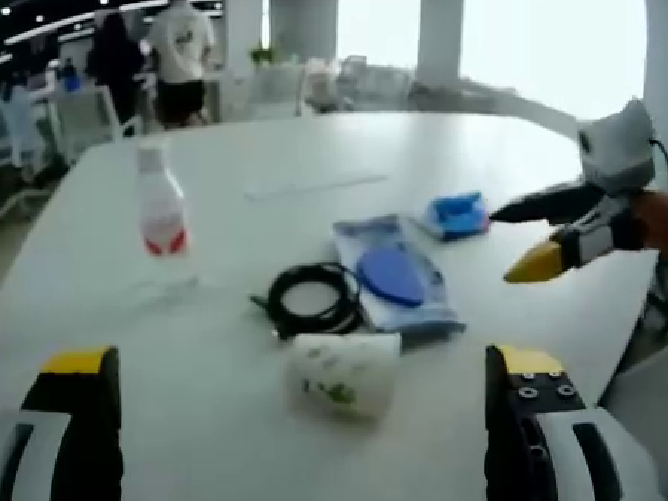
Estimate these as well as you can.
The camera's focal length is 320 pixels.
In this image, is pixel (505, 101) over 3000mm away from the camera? no
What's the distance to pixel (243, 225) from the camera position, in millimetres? about 466mm
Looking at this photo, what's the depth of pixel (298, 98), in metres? about 2.153m
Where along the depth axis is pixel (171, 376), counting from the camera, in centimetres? about 24.6cm
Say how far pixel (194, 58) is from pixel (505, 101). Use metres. about 2.560m
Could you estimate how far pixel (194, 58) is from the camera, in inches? about 78.8in
